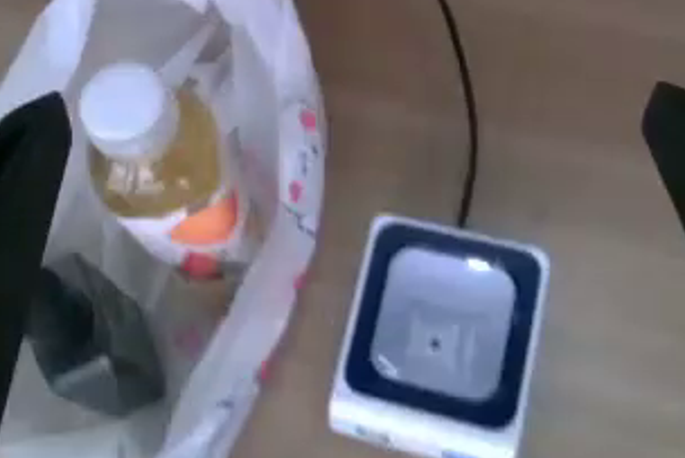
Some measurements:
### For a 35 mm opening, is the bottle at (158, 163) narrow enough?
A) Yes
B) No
B

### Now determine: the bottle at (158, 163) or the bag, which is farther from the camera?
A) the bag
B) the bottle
A

